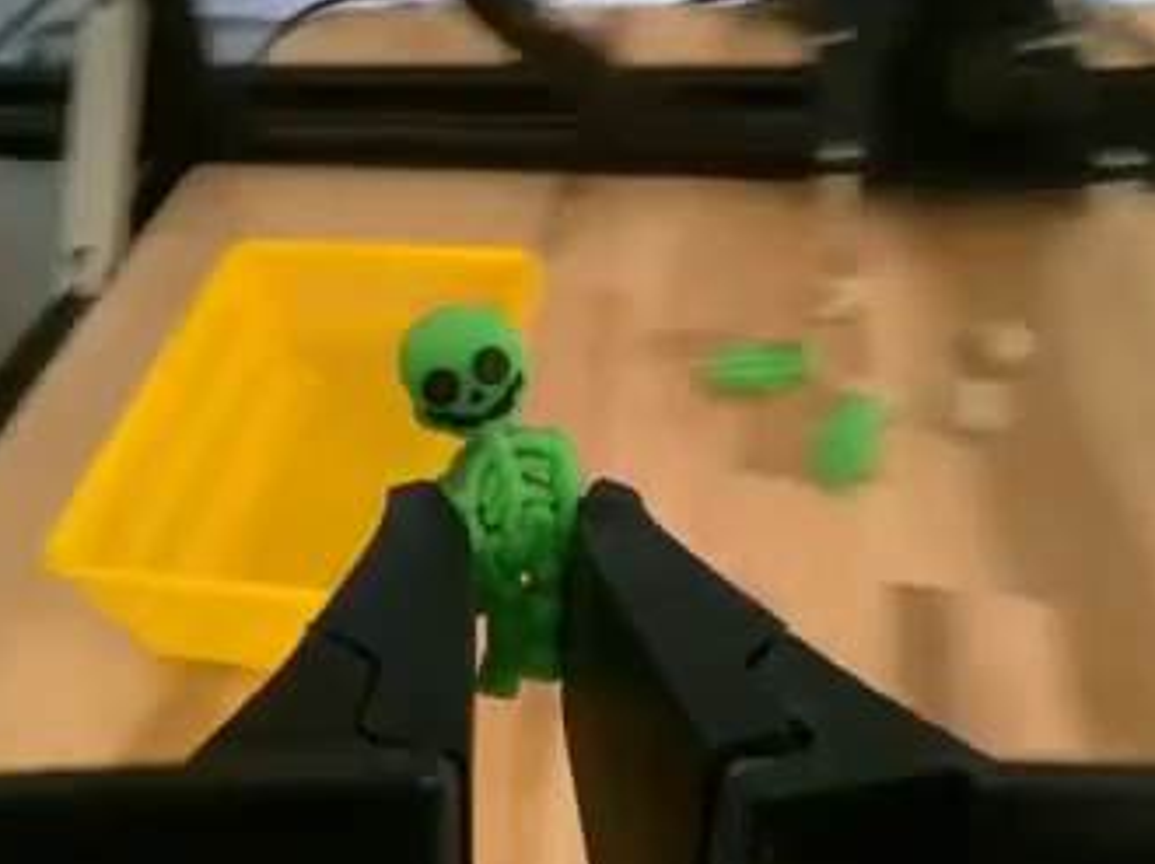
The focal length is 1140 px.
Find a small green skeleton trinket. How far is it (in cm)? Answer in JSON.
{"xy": [481, 428], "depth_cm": 10.8}
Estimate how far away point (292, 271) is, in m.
0.401
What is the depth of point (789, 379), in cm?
40.6
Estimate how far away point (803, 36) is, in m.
0.587
